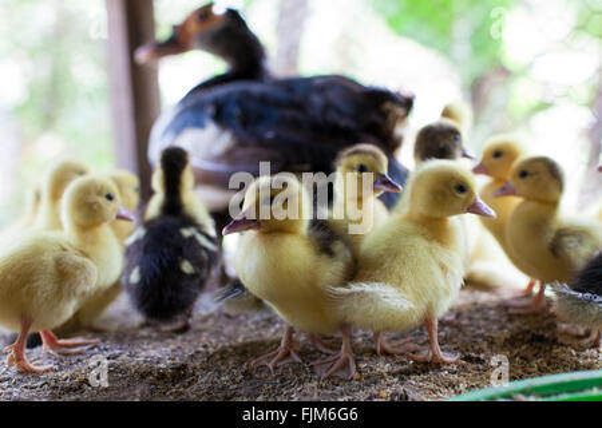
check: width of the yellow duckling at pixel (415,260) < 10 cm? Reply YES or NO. YES
